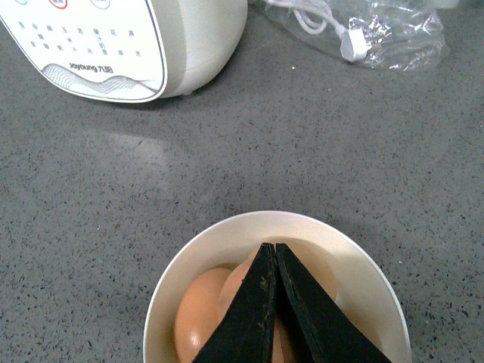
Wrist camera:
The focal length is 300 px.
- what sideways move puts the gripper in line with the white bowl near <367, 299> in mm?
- right: 55 millimetres
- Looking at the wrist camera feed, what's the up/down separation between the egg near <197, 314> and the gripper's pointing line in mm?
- down: 59 millimetres
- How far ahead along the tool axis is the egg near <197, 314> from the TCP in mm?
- 20 millimetres
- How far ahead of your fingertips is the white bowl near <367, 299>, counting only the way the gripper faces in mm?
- 28 millimetres
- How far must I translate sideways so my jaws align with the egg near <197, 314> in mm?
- left: 30 millimetres
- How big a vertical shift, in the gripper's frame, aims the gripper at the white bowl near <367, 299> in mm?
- down: 57 millimetres
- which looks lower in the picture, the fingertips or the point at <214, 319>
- the point at <214, 319>
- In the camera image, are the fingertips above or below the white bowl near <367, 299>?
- above
